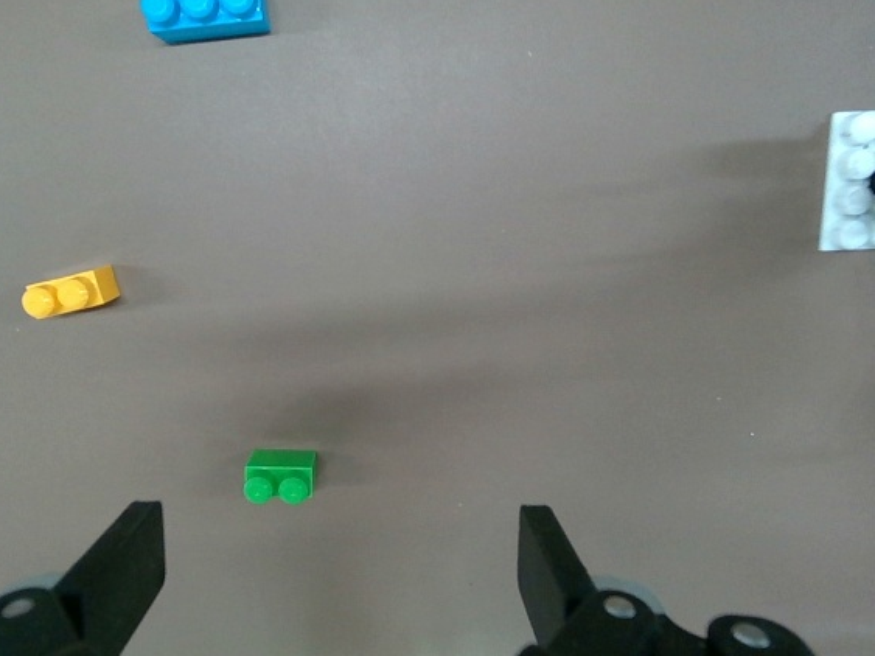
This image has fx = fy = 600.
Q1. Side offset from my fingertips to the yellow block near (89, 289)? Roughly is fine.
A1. From here, 0.25 m left.

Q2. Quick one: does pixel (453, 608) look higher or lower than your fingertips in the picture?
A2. In the picture, pixel (453, 608) appears lower than the fingertips.

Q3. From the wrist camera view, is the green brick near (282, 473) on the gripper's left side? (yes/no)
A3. yes

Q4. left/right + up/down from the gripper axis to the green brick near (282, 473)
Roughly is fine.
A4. Shift 0.08 m left and 0.14 m down.

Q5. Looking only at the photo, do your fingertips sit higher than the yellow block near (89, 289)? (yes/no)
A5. No.

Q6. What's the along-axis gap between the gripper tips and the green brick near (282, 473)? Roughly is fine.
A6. About 0.38 m.

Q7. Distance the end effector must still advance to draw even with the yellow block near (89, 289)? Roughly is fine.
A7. 0.36 m along the approach axis.

